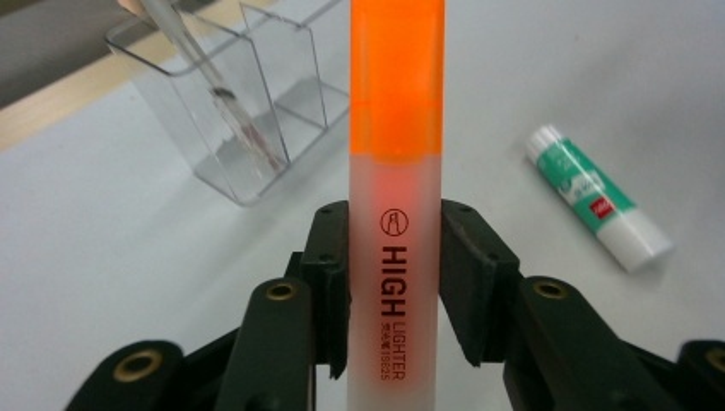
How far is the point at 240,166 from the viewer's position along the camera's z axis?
0.722 feet

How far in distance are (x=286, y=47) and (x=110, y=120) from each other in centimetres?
19.1

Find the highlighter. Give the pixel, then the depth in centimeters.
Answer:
(394, 172), 8.2 centimeters

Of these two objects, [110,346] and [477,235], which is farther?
[110,346]

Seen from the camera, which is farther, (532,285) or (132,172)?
(132,172)

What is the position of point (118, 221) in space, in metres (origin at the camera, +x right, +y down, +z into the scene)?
(-0.159, 0.010, 0.241)

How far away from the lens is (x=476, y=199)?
0.235 meters

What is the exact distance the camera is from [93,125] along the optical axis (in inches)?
11.72

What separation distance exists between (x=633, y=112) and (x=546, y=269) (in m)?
0.157

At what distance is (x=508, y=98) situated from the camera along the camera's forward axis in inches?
11.31

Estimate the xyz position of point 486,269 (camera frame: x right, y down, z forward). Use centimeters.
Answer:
(2.4, 1.2, 7.1)

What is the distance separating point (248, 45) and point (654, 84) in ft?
0.990

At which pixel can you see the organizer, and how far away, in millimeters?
(247,110), 201 millimeters

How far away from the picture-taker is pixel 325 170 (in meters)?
0.257

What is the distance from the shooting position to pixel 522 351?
6.5cm

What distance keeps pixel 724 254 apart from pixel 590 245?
0.070 meters

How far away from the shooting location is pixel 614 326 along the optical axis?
18.6 centimetres

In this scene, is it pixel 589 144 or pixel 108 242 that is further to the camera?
pixel 589 144

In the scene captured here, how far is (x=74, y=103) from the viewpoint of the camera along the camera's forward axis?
350 millimetres
